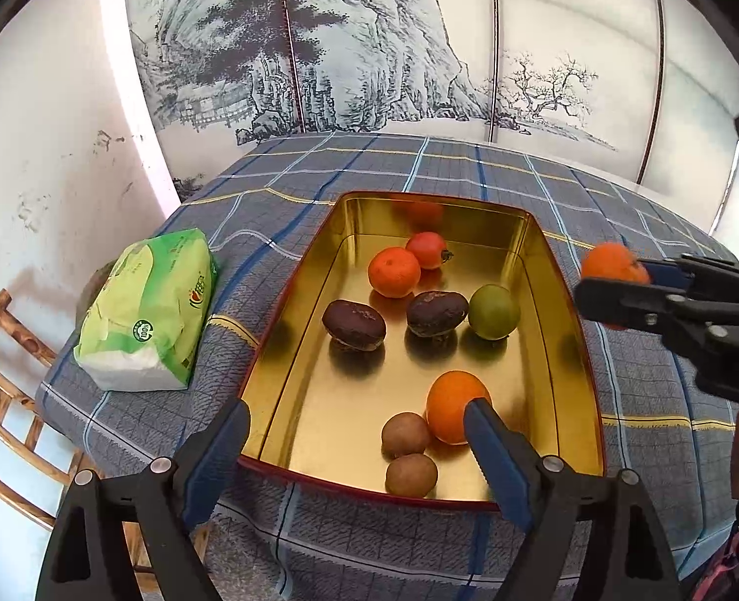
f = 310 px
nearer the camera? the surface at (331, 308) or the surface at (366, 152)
The surface at (331, 308).
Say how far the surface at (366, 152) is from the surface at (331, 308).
41.1 cm.
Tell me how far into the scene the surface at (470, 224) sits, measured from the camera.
26.7 cm.
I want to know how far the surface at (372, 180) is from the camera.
40.2 cm.
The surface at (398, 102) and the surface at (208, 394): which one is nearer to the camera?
The surface at (208, 394).
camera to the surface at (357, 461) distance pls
15.1 cm.
